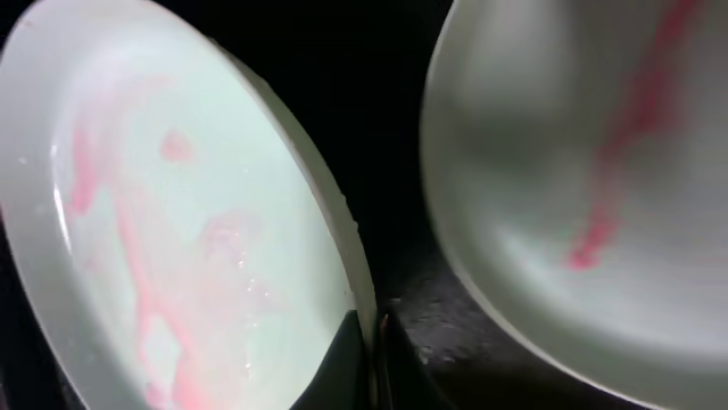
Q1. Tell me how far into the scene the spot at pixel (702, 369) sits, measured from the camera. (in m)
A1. Around 0.123 m.

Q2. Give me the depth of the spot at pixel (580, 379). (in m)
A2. Around 0.130 m.

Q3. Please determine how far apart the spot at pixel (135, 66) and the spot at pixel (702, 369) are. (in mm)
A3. Around 217 mm.

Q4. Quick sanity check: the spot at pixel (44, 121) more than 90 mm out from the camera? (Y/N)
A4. Y.

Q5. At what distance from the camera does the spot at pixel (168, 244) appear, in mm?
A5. Around 149 mm.

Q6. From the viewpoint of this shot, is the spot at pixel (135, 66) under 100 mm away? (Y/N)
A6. N.

